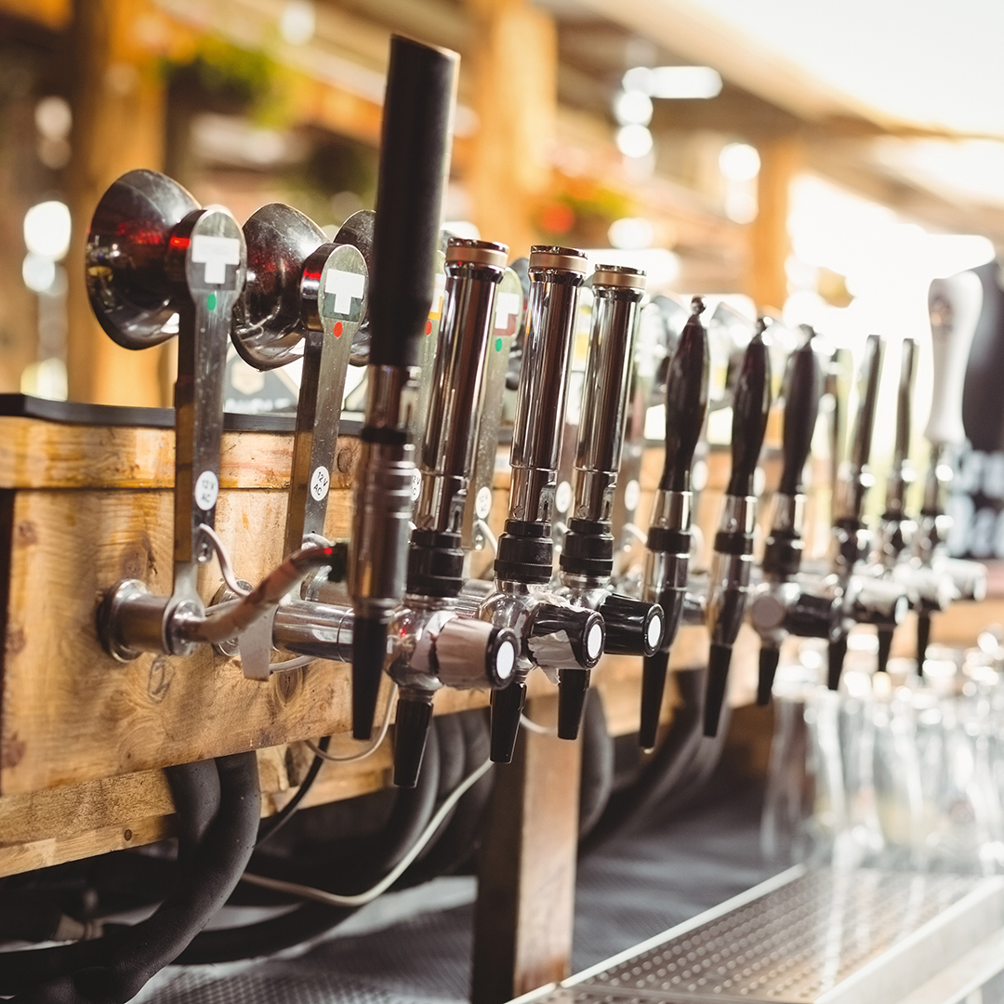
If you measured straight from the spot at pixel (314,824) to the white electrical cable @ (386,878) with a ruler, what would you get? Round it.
0.1 meters

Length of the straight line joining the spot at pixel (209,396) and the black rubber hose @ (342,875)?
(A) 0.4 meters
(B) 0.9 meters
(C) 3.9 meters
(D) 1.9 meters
A

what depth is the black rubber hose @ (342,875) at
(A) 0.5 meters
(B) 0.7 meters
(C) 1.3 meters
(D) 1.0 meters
C

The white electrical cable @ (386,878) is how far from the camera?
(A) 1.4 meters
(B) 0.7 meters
A

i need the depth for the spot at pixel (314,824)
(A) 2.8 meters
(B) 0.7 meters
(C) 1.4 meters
C

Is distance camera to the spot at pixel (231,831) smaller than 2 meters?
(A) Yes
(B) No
A

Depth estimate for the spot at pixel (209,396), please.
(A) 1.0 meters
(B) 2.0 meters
A

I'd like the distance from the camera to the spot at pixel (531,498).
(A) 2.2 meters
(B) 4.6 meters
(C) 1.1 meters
C

